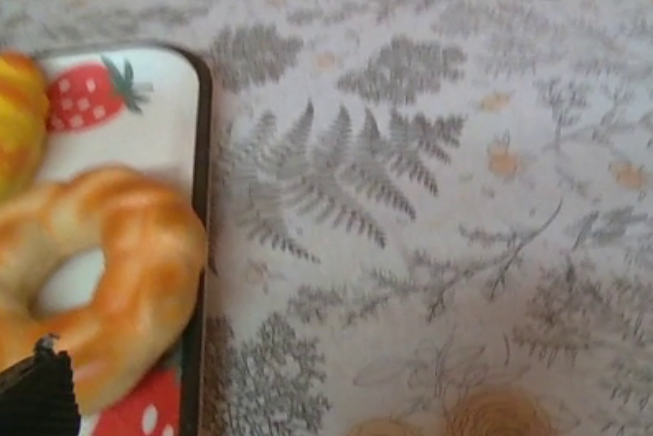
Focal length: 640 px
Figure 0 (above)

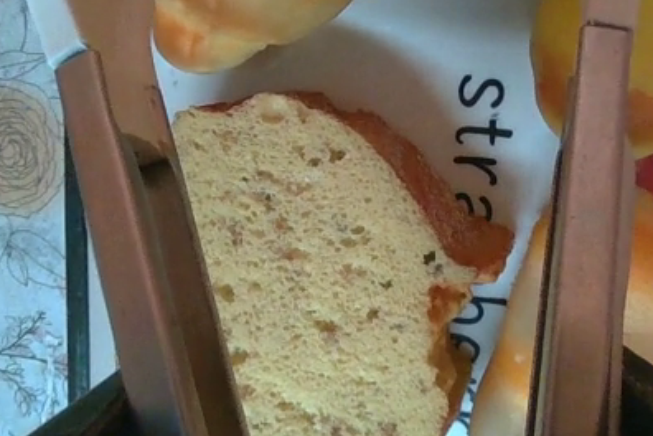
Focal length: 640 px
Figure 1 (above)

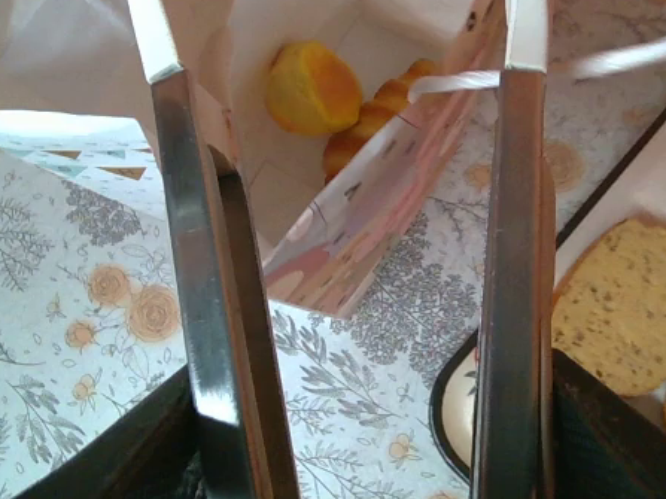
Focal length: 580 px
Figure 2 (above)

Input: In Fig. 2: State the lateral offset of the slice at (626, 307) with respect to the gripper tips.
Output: 162 mm to the right
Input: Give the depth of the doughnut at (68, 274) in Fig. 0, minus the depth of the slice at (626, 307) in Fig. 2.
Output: -99 mm
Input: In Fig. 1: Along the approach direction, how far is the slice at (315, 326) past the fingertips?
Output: ~46 mm
